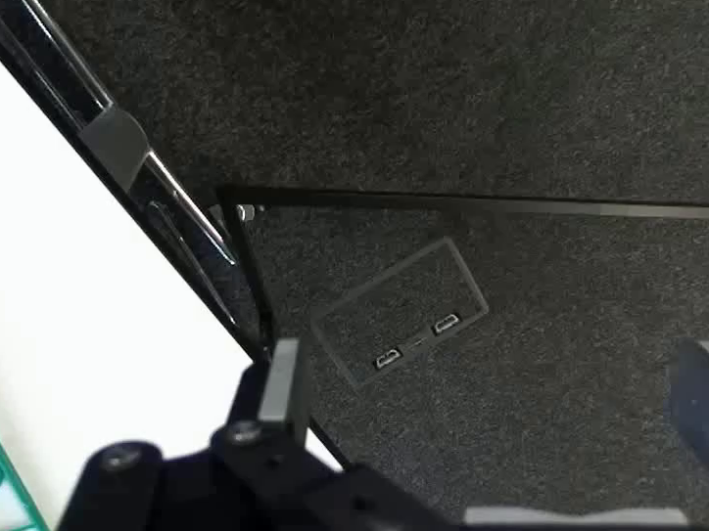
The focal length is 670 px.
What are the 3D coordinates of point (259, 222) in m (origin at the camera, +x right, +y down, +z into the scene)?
(-0.188, -0.085, 1.325)

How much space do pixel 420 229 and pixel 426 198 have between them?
0.370ft

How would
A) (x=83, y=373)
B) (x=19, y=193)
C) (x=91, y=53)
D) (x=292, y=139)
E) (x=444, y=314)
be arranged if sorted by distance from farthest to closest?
1. (x=444, y=314)
2. (x=292, y=139)
3. (x=91, y=53)
4. (x=83, y=373)
5. (x=19, y=193)

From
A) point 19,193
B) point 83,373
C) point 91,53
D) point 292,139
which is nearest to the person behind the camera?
point 19,193

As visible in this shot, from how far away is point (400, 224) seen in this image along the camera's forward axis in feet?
4.49

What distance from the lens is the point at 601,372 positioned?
158.5 centimetres

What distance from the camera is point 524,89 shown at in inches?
50.95

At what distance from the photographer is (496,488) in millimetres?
1678

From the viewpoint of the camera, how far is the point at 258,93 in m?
1.21

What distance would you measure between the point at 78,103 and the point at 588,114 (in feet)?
3.12

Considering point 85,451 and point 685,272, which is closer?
point 85,451

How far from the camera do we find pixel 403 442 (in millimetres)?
1589

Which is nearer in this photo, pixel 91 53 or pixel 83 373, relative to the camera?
pixel 83 373

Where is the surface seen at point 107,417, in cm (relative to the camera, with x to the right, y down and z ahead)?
(-20.7, 12.7, 55.9)

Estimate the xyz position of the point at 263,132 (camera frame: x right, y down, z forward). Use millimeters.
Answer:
(-167, -246, 1243)

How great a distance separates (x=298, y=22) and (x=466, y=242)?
550 millimetres

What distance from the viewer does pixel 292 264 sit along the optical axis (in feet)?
4.50

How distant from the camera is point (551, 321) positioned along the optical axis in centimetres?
151.2

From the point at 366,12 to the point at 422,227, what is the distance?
1.407ft

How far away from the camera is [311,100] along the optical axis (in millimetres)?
1233

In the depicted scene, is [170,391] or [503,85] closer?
[170,391]

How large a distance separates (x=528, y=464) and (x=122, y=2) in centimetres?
135.3

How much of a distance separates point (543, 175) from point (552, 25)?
286 millimetres
